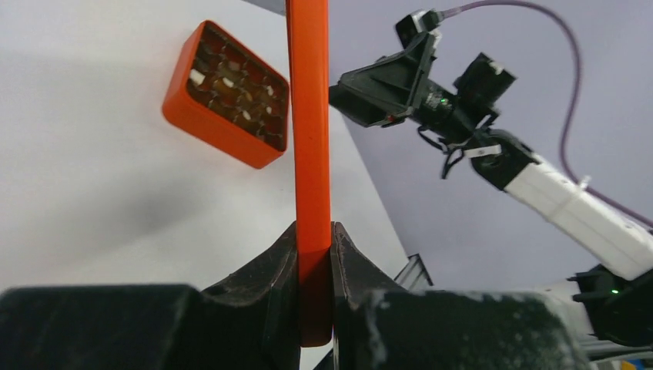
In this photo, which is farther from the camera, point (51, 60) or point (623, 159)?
point (623, 159)

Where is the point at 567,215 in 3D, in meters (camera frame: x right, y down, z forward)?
(0.296, 0.033, 0.415)

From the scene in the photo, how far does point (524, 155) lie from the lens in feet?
1.350

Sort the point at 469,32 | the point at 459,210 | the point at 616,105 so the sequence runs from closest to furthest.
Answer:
the point at 616,105, the point at 469,32, the point at 459,210

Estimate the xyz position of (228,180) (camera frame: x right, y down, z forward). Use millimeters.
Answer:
(-155, -12, 504)

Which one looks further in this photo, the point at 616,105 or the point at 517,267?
the point at 517,267

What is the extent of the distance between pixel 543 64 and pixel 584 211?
39.6 centimetres

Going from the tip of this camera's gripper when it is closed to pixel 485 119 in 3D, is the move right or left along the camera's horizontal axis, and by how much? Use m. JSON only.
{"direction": "right", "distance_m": 0.223}

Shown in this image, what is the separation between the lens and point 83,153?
363 mm

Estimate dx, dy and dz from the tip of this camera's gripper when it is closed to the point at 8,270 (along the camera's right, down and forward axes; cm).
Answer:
(-27.0, 5.3, 13.2)

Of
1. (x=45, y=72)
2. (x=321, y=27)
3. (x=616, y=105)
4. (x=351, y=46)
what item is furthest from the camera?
(x=351, y=46)

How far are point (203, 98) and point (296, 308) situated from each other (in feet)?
1.424

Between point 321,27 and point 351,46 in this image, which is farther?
point 351,46

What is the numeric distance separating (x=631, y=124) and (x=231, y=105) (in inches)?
28.18

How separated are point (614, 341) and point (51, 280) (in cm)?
62.3

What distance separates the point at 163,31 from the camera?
0.522 metres

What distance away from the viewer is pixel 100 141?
1.251 ft

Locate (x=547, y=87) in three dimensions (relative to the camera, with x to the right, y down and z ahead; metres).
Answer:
(0.437, -0.204, 0.667)

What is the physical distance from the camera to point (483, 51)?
713 millimetres

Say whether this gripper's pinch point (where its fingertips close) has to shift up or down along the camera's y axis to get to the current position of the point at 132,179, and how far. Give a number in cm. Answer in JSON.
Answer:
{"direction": "up", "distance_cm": 2.8}

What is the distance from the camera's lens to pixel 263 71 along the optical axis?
59.4cm

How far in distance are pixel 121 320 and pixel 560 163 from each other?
0.818 m

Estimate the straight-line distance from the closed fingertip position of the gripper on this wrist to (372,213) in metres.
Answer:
0.672

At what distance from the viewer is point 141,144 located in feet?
1.373

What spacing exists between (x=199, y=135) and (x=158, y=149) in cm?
6.5

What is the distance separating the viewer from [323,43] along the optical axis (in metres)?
0.096

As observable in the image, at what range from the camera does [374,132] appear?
876 mm
